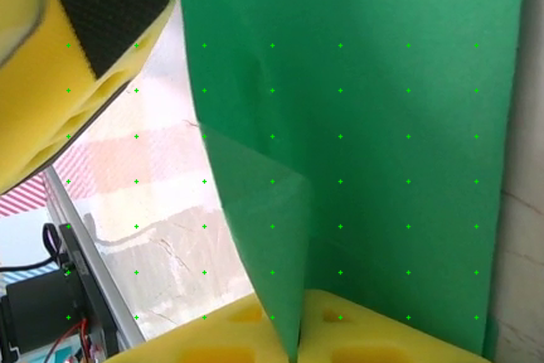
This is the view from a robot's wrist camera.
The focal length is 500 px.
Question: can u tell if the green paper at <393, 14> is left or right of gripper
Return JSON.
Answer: {"answer": "right"}

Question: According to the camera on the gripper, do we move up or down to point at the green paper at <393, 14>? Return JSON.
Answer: {"answer": "up"}

